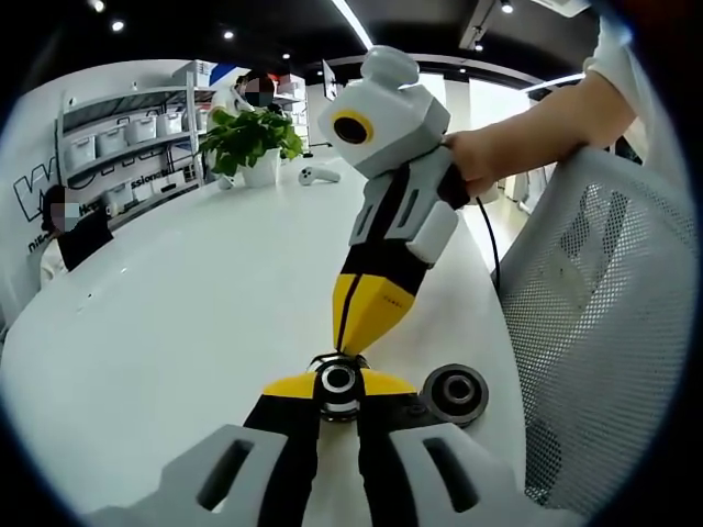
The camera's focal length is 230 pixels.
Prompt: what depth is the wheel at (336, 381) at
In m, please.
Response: About 0.119 meters.

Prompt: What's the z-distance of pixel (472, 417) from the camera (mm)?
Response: 94 millimeters, roughly.

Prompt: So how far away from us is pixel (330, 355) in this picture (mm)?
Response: It's 136 millimeters away.

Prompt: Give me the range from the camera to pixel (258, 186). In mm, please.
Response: Looks like 736 millimeters.

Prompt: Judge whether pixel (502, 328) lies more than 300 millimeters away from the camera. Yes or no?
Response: No

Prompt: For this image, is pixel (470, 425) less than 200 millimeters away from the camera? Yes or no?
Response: Yes

